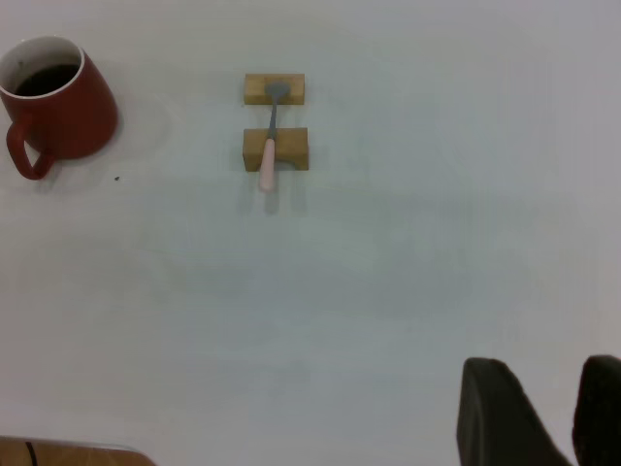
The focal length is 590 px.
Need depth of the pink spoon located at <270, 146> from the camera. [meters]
0.526 m
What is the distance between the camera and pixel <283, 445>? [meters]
0.442 m
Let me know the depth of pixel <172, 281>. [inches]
20.0 in
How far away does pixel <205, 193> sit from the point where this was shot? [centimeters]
55.1 cm
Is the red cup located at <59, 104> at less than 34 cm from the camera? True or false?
False
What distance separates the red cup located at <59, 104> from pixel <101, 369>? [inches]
9.0 in
